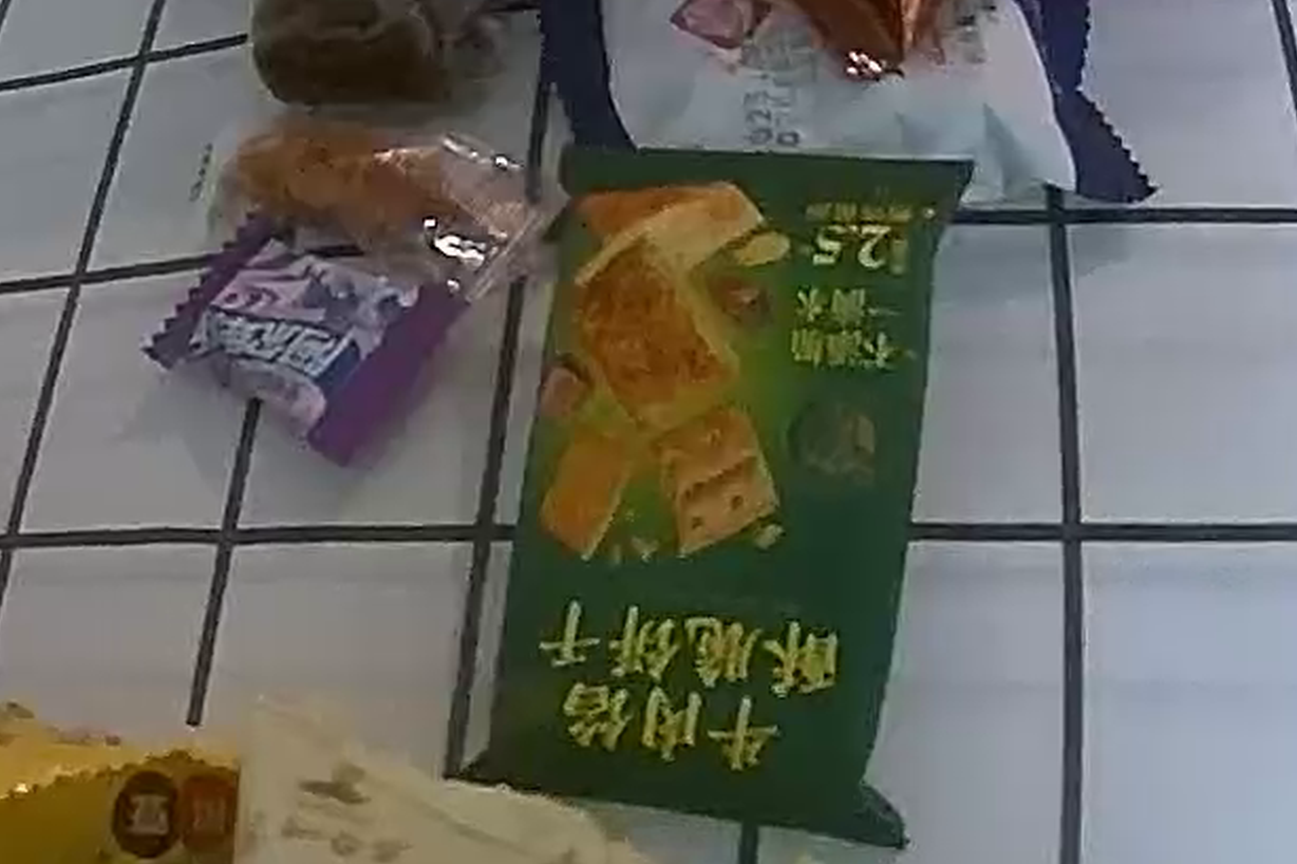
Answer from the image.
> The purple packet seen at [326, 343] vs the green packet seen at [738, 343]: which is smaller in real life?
purple packet
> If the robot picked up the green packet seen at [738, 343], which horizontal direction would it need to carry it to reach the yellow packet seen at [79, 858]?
left
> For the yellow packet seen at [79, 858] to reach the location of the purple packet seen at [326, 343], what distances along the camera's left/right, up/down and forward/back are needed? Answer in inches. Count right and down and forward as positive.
+1.0, -2.6, +1.7
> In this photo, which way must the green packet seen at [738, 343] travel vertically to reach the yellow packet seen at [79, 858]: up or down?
down
